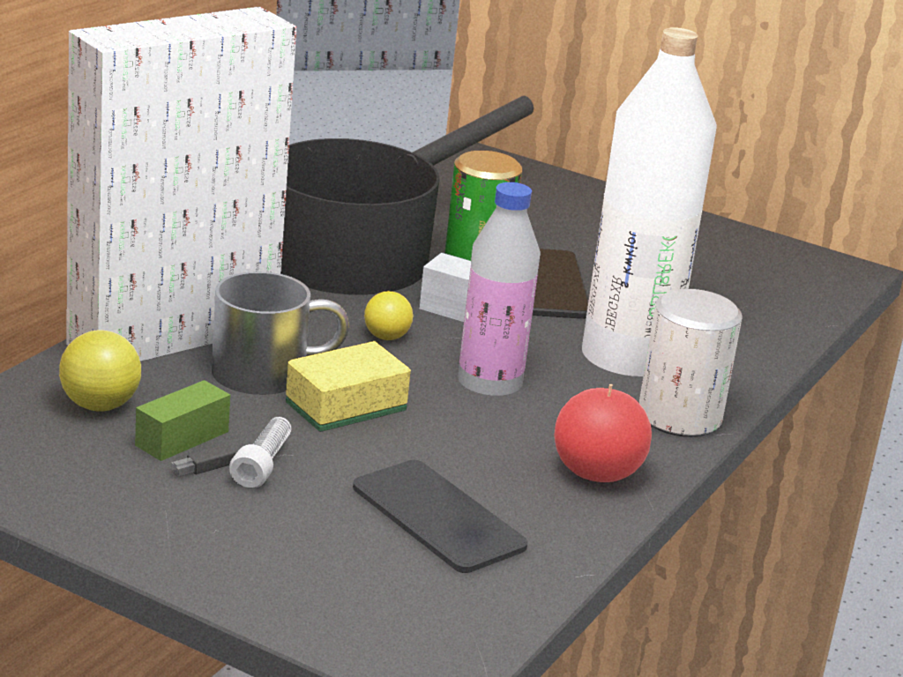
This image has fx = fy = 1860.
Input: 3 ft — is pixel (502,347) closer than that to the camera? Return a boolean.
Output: False
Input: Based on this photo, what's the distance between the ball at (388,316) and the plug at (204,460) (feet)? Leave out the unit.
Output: 0.9
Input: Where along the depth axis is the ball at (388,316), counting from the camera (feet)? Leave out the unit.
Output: 5.5
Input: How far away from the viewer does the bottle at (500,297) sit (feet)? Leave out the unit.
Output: 5.2
